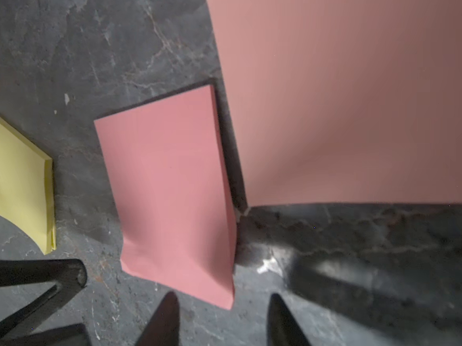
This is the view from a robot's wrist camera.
I need to move sideways to line up with the pink page @ [402, 31], and the move is 4.1 centimeters to the right.
Looking down the gripper's axis, the fingertips are behind the pink page @ [402, 31] by 0.6 centimeters.
In the camera picture, the vertical way to aim at the pink page @ [402, 31] is up.
